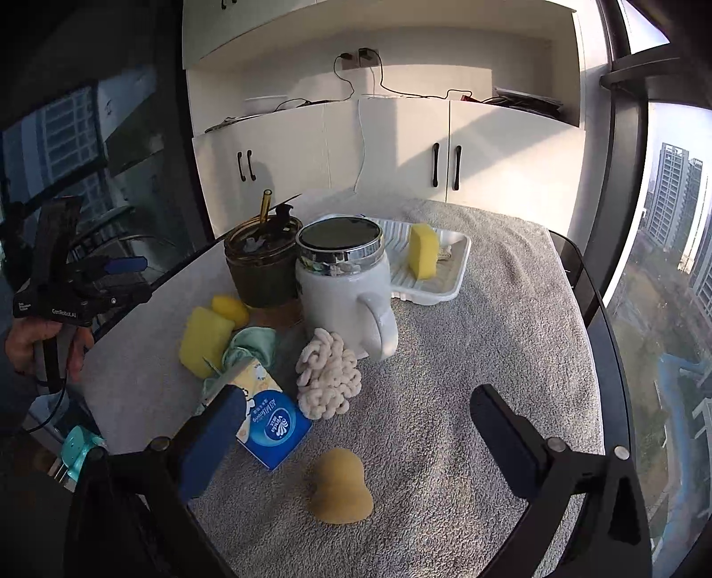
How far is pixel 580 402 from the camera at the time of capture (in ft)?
0.645

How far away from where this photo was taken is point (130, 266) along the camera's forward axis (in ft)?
0.798

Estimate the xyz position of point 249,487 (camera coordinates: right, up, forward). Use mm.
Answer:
(-86, -142, 171)

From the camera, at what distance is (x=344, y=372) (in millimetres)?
227

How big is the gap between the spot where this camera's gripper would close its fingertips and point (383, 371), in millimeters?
131

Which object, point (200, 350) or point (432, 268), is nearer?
point (200, 350)

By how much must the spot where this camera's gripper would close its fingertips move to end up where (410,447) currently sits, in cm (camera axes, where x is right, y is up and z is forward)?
(4.2, -7.6, 6.8)

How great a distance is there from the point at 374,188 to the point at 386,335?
0.712 meters

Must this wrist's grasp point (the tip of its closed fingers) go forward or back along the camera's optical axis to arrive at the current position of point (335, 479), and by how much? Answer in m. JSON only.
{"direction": "forward", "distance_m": 0.022}

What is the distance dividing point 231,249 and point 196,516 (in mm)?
251

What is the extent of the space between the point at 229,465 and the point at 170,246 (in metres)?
1.751

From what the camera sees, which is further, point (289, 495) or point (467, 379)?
point (467, 379)

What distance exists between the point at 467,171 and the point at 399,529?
30.81 inches

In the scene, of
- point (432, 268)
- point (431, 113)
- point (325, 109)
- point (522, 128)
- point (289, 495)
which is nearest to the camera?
point (289, 495)

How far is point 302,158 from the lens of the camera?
2.724 ft

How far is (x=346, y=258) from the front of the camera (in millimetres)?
205

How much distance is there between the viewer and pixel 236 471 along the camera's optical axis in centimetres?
18.1

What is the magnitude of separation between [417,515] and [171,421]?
0.242m

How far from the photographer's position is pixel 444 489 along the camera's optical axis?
0.166 m

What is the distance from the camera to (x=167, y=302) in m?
0.373

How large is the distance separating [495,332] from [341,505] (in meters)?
0.245

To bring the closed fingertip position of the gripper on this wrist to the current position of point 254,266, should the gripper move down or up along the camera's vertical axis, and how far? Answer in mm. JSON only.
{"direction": "up", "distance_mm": 77}

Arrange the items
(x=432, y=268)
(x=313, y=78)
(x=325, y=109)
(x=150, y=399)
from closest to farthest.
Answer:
(x=150, y=399)
(x=432, y=268)
(x=325, y=109)
(x=313, y=78)

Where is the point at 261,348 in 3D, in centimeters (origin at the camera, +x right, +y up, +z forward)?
(-8.3, -3.5, 22.5)

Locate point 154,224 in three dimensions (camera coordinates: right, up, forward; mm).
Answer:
(-1426, 590, 1465)

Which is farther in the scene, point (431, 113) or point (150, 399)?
point (431, 113)

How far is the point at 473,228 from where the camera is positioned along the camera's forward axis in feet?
1.688
